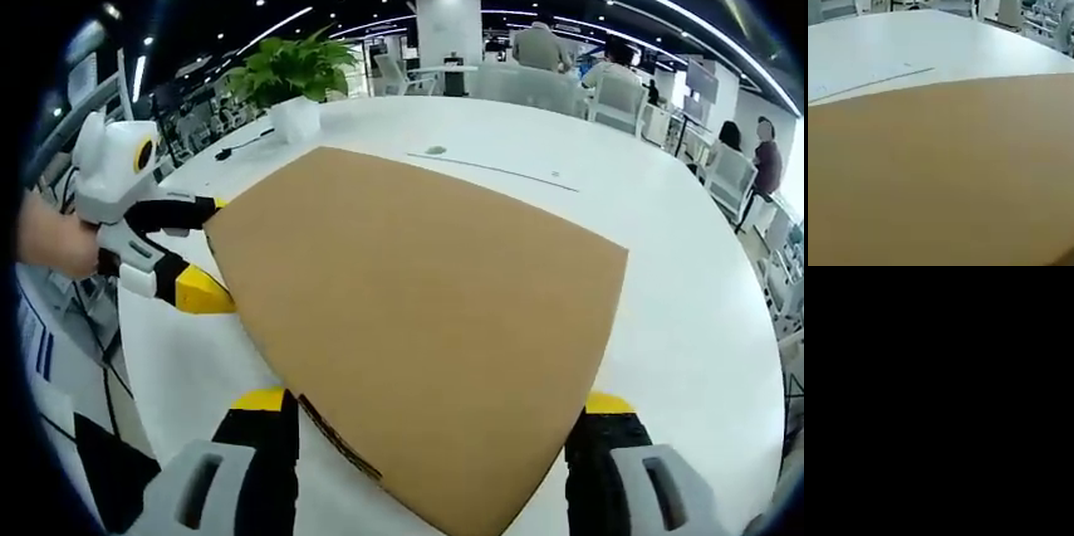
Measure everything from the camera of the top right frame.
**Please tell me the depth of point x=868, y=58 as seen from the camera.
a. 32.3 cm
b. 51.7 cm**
b

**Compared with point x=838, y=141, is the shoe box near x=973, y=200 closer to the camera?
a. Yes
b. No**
a

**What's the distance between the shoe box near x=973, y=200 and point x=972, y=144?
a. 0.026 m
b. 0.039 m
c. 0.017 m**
b

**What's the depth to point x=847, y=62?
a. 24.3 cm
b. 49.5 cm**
b

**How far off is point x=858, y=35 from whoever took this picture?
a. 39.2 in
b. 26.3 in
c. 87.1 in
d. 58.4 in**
b

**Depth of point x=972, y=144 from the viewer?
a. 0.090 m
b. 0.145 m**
b

